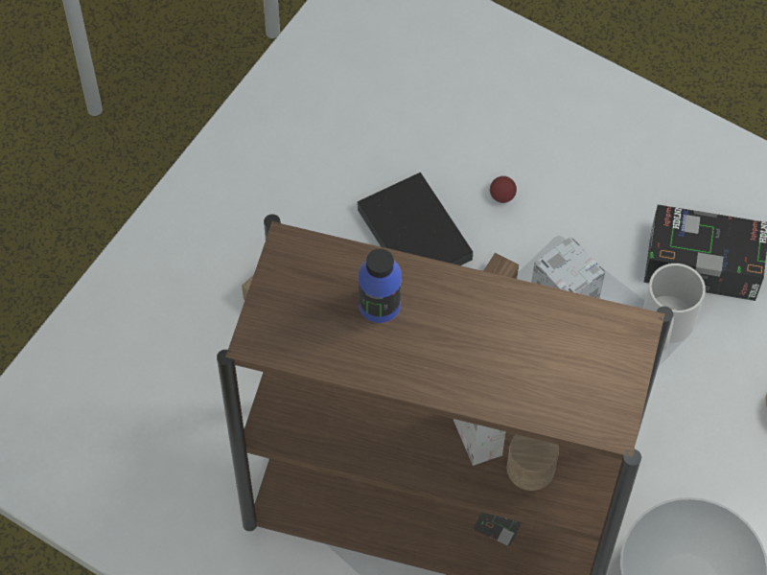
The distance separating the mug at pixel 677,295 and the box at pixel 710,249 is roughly 8 cm.
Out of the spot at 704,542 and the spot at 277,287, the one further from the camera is the spot at 704,542.
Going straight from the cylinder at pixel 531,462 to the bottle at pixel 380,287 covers 33 cm.
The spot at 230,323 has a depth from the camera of 273 cm.
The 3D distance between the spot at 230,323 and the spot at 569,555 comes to 58 cm.
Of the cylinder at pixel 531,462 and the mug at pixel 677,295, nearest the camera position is the cylinder.
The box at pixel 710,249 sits 272 cm from the camera.
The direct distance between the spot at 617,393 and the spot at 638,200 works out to 76 cm.
